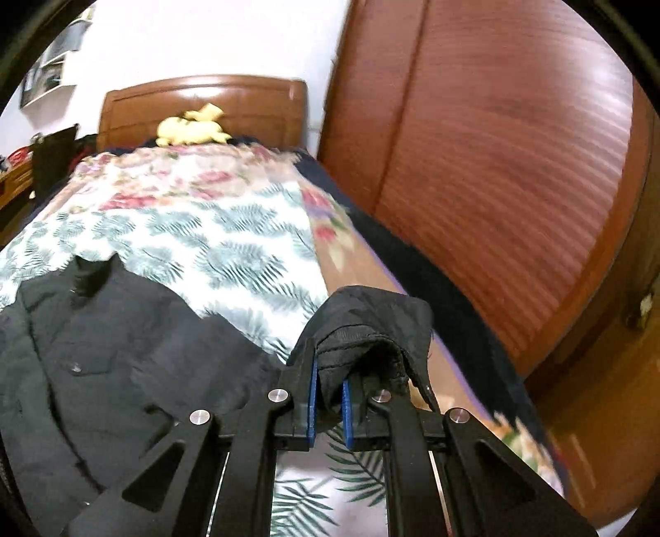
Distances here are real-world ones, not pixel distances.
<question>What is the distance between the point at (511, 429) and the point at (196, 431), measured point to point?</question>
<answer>43.1 centimeters</answer>
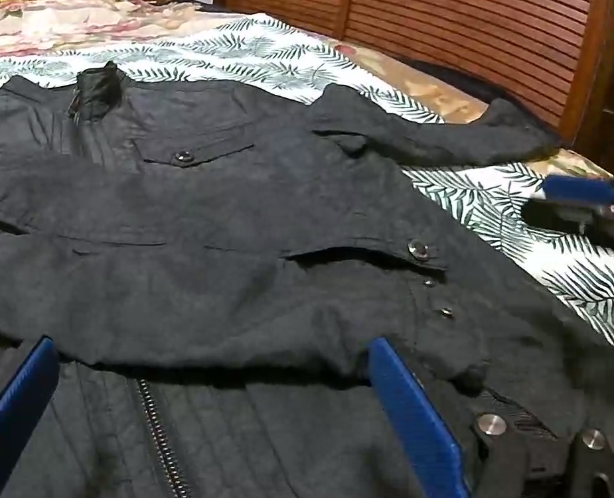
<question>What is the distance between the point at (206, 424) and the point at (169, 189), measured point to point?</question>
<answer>18.0 centimeters</answer>
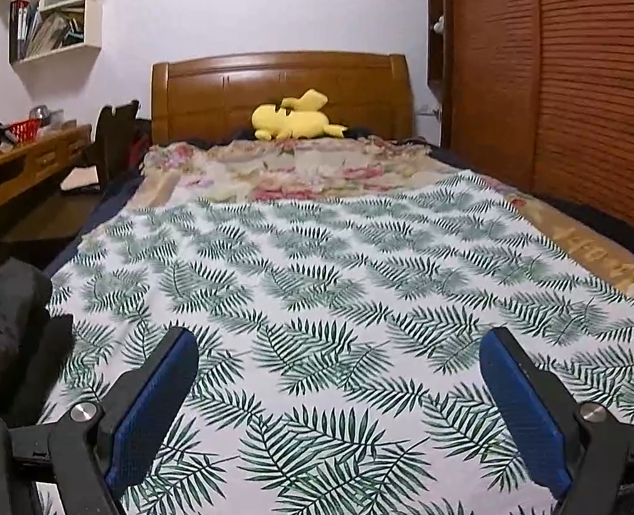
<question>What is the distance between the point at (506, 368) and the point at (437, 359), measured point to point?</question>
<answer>42.5 centimeters</answer>
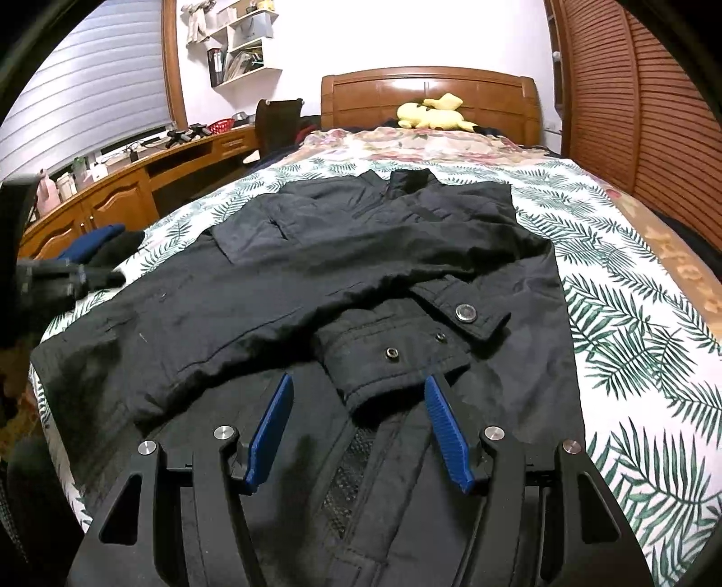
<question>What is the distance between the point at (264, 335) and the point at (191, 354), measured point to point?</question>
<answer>6.0 centimeters</answer>
